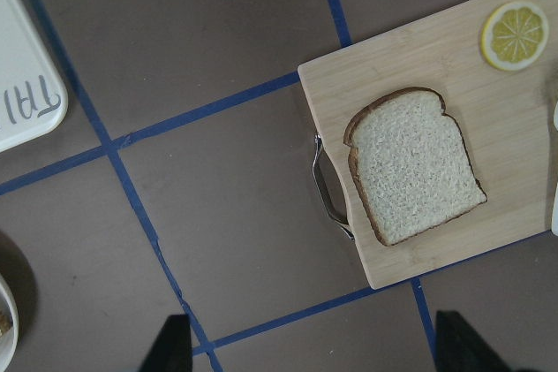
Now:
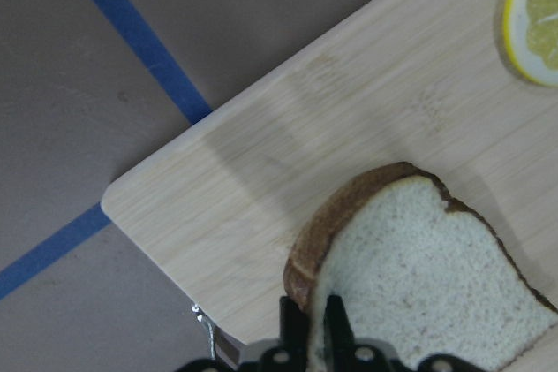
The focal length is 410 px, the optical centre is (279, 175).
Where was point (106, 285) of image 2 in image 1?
[277, 115]
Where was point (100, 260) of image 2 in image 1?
[280, 100]
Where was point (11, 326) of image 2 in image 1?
[228, 122]
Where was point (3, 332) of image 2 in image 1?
[224, 125]
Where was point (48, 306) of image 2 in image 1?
[249, 117]
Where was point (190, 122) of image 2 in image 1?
[341, 46]
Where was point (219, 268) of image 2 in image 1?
[336, 114]
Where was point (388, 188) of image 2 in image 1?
[418, 92]
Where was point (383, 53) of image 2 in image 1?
[430, 35]
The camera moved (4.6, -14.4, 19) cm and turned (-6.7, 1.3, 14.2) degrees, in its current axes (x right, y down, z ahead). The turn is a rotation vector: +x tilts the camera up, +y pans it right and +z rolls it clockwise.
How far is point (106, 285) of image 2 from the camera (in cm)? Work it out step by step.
Same point in image 1: (277, 115)
Lens distortion: small
Corrected for the turn = (277, 115) rotated by (6.7, -1.3, -14.2) degrees = (247, 69)
Disparity in y = 69 − 285 = -216 px
Pixels from centre = 69 − 175 = -106 px
Depth = (focal length × move down − pixels from centre × move ahead) ÷ disparity = (410 × (-14.4) − (-106) × 19) ÷ (-216) = (-5904 − (-2014)) ÷ (-216) = -3890 ÷ (-216) = 18.0 cm
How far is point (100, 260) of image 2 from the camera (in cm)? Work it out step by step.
Same point in image 1: (280, 100)
Lens distortion: small
Corrected for the turn = (280, 100) rotated by (6.7, -1.3, -14.2) degrees = (246, 53)
Disparity in y = 53 − 260 = -207 px
Pixels from centre = 53 − 175 = -122 px
Depth = (focal length × move down − pixels from centre × move ahead) ÷ disparity = (410 × (-14.4) − (-122) × 19) ÷ (-207) = (-5904 − (-2318)) ÷ (-207) = -3586 ÷ (-207) = 17.3 cm
